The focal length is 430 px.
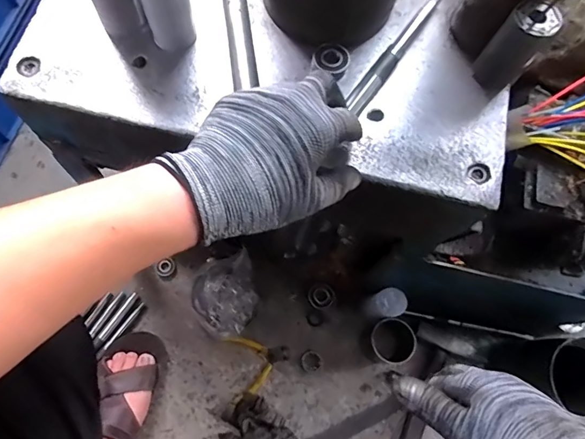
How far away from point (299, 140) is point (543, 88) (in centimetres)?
43.5

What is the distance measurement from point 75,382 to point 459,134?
1.317 feet

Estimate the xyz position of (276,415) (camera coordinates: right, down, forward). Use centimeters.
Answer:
(-2.7, 32.0, 70.3)

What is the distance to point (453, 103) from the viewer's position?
416 millimetres

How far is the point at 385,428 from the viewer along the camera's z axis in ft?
2.372

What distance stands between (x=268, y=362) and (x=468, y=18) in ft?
1.898

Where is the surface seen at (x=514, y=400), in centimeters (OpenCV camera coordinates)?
(16.1, 13.2, 32.6)

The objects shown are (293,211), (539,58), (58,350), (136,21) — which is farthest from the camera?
(539,58)

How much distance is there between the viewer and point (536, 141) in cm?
48.8

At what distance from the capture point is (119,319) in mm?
727

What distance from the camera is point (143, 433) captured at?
68.4 centimetres

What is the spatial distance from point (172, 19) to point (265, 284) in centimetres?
50.4

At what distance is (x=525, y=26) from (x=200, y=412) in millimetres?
680

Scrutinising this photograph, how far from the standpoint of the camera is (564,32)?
52.8cm

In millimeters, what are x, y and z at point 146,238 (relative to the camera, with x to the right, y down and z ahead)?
(-90, 11, 259)

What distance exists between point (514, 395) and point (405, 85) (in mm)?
281

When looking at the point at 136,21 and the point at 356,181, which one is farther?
the point at 136,21

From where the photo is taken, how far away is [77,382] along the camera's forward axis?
35.3cm

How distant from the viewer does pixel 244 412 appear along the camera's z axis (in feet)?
2.282

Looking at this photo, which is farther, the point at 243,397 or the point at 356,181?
the point at 243,397

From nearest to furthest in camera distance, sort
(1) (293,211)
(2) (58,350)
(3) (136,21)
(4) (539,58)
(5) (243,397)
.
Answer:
1. (1) (293,211)
2. (2) (58,350)
3. (3) (136,21)
4. (4) (539,58)
5. (5) (243,397)

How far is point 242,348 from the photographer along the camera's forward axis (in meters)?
0.739

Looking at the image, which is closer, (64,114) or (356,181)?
(356,181)
